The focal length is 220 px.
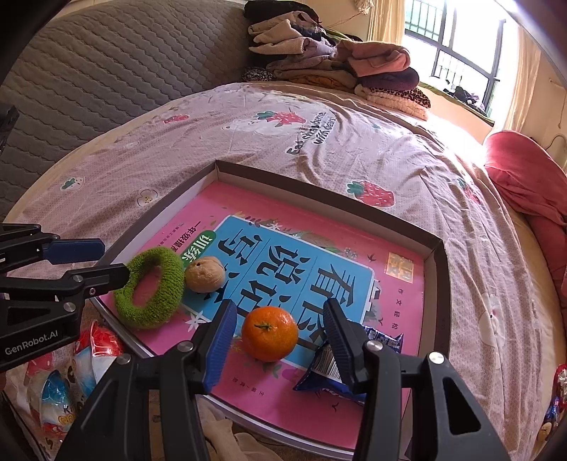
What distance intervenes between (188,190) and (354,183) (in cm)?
23.1

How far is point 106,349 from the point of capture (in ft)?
0.32

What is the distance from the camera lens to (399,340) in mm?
132

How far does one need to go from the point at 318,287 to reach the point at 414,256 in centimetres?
12.4

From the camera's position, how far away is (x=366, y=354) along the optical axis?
2.82 inches

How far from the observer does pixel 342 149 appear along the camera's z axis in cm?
36.1

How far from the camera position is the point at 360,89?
788 mm

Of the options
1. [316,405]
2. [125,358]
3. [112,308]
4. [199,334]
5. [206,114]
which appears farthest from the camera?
[206,114]

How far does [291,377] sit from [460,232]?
1.037ft

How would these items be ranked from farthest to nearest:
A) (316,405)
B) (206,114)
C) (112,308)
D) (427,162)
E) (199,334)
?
(206,114), (427,162), (112,308), (316,405), (199,334)

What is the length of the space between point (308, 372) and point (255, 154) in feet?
1.03

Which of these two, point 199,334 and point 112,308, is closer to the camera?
point 199,334

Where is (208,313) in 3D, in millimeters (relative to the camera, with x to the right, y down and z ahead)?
(-59, 53, 165)

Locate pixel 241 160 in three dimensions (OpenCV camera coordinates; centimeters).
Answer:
(-6.2, -13.8, 32.0)

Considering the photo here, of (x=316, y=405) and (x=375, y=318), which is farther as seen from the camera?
(x=375, y=318)

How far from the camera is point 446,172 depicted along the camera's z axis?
0.36 m

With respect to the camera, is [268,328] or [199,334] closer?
[199,334]

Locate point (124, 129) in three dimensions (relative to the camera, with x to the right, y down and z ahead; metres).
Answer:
(-0.455, -0.343, 0.436)

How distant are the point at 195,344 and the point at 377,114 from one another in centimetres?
72.2

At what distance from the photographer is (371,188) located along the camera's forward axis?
0.30 metres

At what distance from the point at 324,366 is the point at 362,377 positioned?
67mm

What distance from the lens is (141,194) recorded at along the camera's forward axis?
25.1 cm

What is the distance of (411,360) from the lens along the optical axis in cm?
6.9
